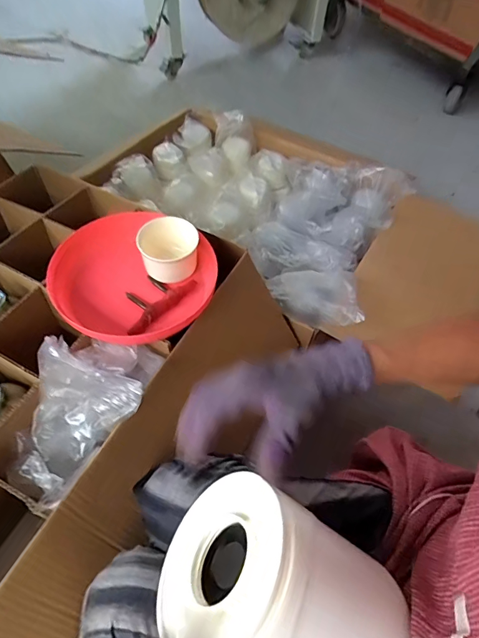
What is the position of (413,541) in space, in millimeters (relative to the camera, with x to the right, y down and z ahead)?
(178, 227, 410)

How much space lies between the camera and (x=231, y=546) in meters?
0.311

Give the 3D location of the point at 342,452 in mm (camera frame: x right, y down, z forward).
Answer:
(185, 240, 726)

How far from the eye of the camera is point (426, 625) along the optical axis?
299 millimetres

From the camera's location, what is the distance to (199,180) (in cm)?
105.3

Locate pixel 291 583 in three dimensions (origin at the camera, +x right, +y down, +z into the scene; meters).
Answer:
(0.033, 0.166, 0.252)

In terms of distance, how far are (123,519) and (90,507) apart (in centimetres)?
5.1

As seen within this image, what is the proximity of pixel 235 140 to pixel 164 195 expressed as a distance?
296mm

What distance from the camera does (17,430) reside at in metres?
0.487

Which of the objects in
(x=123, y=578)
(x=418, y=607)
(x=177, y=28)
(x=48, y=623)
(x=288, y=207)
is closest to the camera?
(x=418, y=607)

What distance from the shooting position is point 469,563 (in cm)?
26.1

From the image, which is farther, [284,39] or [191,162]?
[284,39]

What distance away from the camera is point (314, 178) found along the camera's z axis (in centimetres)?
104.5

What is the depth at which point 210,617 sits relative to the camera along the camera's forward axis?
0.273m

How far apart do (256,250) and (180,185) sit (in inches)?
13.82

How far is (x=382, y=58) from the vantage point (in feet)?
6.475

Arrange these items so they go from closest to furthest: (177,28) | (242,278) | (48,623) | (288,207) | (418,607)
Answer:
(418,607)
(48,623)
(242,278)
(288,207)
(177,28)

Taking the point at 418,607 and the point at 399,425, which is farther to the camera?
the point at 399,425

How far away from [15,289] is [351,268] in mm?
633

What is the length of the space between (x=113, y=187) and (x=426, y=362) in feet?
2.880

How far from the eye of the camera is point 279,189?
44.24 inches

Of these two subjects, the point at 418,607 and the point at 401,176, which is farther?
the point at 401,176

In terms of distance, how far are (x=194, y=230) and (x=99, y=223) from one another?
0.143 metres
